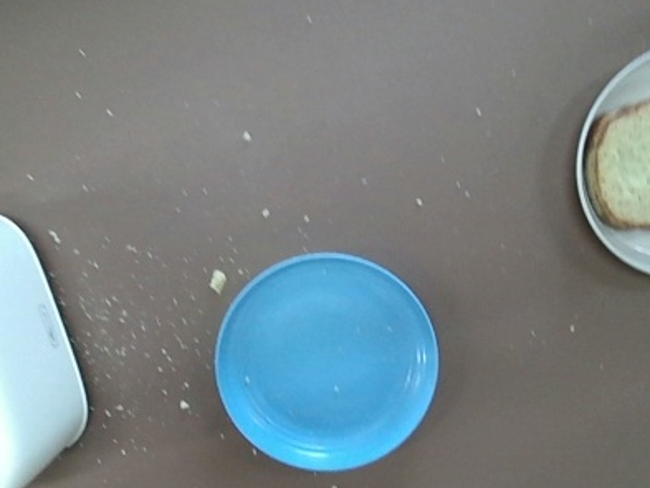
From where the picture was taken, the spot at (339, 70) is about 57.2 centimeters away.
From where the picture was taken, the spot at (210, 447) is about 58.7 centimeters away.
From where the picture was taken, the spot at (310, 447) is about 57.9 centimeters away.
From where the picture was taken, the spot at (197, 334) is about 58.0 centimeters away.
From where the picture was taken, the spot at (315, 391) is about 58.3 centimeters away.
From where the picture was taken, the spot at (586, 328) is about 59.5 centimeters away.
From the lens, the spot at (288, 32) is about 56.8 centimeters away.
